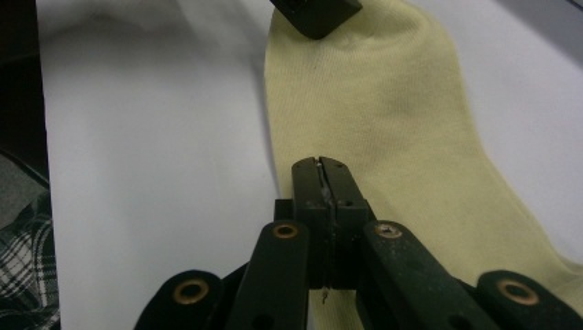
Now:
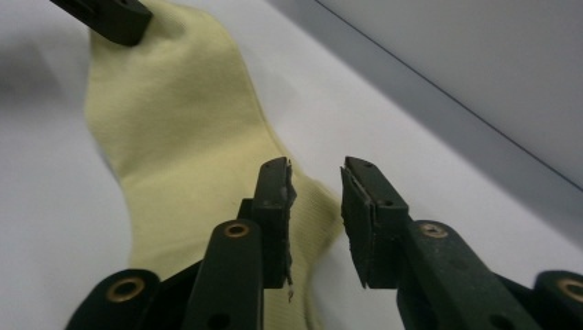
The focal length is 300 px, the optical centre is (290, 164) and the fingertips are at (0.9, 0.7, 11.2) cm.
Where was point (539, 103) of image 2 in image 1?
out of view
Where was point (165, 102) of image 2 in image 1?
[365, 108]
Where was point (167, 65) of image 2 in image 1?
[378, 63]
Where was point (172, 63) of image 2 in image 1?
[384, 62]
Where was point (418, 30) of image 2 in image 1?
out of view
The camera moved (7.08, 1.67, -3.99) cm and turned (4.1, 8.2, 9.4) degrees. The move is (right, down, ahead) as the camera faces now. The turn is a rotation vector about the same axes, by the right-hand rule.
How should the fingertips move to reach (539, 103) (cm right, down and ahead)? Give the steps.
In image 1: out of view, so can't triangulate
Depth ≈ 13.2 cm
Right of the camera = (x − centre x) × depth ÷ focal length = (539 − 290) × 13.2 ÷ 300 = 11.0 cm
Down from the camera = (y − centre y) × depth ÷ focal length = (103 − 164) × 13.2 ÷ 300 = -2.7 cm
Offset = (right, down, depth) − fingertips = (11.0, -2.7, 13.2) − (0.9, 0.7, 11.2) = (10.1, -3.4, 2.0) cm
Would the fingertips close on that exact spot? no
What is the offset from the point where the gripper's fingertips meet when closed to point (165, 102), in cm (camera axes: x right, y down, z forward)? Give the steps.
In image 1: (365, 108)
Lens distortion: small
With the camera's turn undone = (365, 108) rotated by (-4.1, -8.2, -9.4) degrees = (312, 123)
Shift in x = 312 − 165 = 147 px
Pixels from centre = 312 − 290 = 22 px
Depth = (focal length × move right − pixels from centre × move ahead) ÷ shift = (300 × 7.08 − 22 × (-3.99)) ÷ 147 = (2124 − (-87.78)) ÷ 147 = 2211.78 ÷ 147 = 15.0 cm
Right of the camera = (x − centre x) × depth ÷ focal length = (165 − 290) × 15.0 ÷ 300 = -6.2 cm
Down from the camera = (y − centre y) × depth ÷ focal length = (102 − 164) × 15.0 ÷ 300 = -3.1 cm
Offset = (right, down, depth) − fingertips = (-6.2, -3.1, 15.0) − (0.9, 0.7, 11.2) = (-7.1, -3.8, 3.8) cm
Would the fingertips close on that exact spot? no
